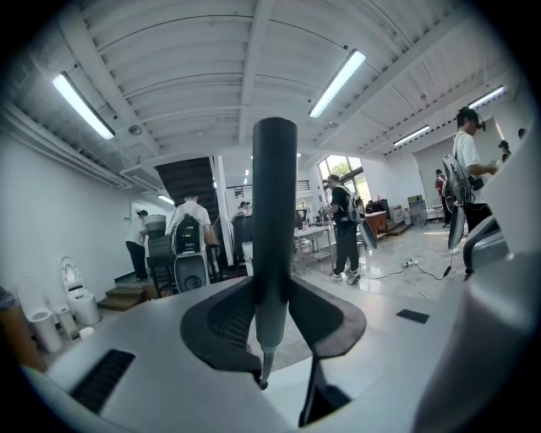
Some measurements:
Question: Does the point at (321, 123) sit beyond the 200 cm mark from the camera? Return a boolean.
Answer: True

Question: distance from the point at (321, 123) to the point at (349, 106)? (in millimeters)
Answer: 1079 mm

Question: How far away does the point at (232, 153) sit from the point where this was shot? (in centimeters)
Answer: 395.1 cm

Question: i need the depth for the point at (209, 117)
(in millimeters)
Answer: 2654 mm

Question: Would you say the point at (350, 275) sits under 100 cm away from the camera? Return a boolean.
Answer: False

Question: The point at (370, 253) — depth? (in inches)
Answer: 144.2 in

